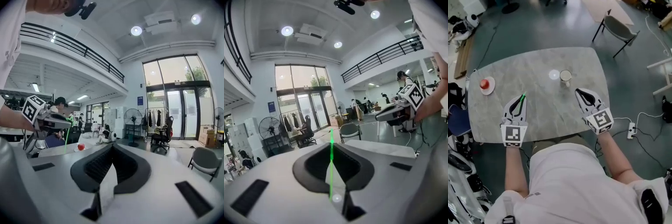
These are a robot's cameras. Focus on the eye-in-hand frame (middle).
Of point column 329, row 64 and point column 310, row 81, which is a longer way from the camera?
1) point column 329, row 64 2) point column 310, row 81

1

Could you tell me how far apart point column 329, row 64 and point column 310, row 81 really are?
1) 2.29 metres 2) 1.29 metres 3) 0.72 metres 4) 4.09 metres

1

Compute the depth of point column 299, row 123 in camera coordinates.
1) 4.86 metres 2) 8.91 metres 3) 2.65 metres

3

